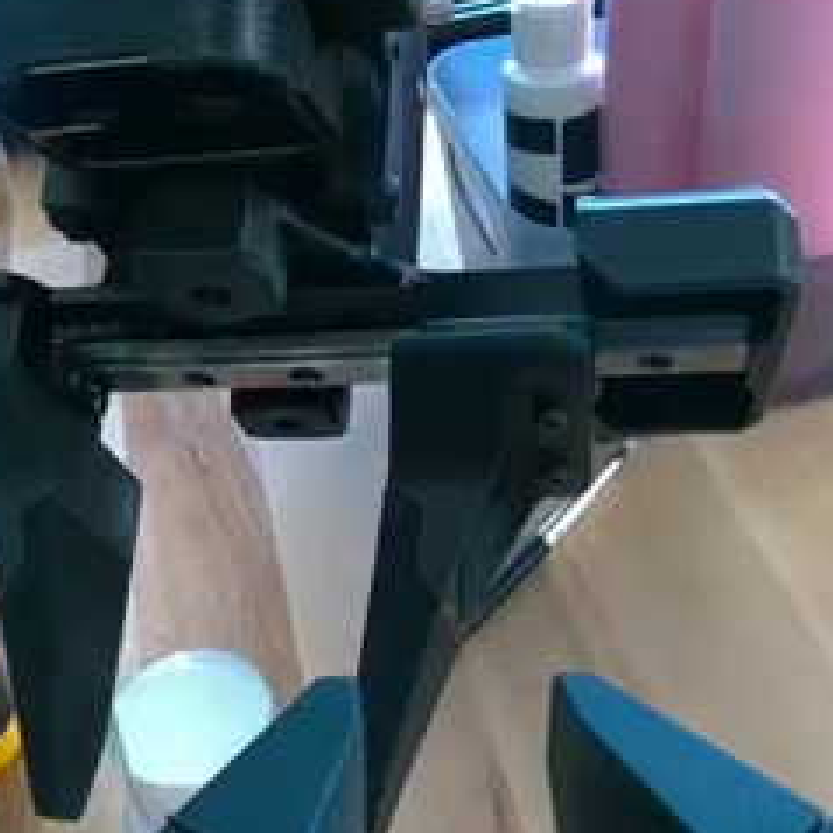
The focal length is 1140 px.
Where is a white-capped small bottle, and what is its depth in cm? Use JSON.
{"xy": [558, 68], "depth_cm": 34.0}
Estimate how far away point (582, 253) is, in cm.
17.2
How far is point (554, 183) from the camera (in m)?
0.36
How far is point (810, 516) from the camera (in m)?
0.33
